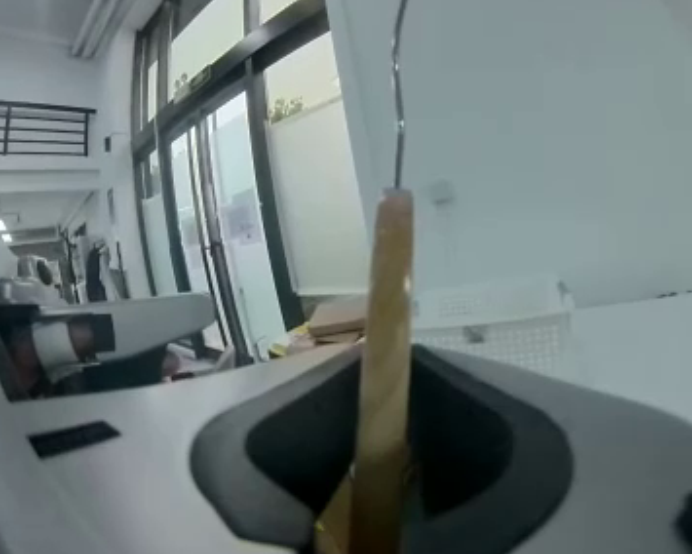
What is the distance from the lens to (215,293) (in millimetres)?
2600

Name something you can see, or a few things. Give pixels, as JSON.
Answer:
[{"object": "hanger", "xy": [384, 344]}, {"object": "container", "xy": [496, 313]}, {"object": "metal hook", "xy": [398, 63]}]

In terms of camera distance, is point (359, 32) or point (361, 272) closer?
point (359, 32)

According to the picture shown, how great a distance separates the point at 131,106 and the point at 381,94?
3730 millimetres

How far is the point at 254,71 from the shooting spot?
5.995 ft

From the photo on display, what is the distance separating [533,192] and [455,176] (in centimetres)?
30.9

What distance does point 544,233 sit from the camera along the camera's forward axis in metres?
0.929

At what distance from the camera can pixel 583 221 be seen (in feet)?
2.752

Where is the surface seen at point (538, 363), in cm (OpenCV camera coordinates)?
(34.5, 17.7, 48.3)

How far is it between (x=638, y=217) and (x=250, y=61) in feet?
8.231

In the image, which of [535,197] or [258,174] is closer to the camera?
[535,197]

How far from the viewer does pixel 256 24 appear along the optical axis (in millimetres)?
1751

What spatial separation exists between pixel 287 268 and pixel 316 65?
1.403 meters

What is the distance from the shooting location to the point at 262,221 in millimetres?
2075

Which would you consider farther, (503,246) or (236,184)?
(236,184)

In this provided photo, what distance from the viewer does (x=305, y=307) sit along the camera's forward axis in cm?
216.0

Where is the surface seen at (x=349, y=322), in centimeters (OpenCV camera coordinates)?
(1.5, 19.3, 126.8)

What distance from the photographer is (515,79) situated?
2.663 feet
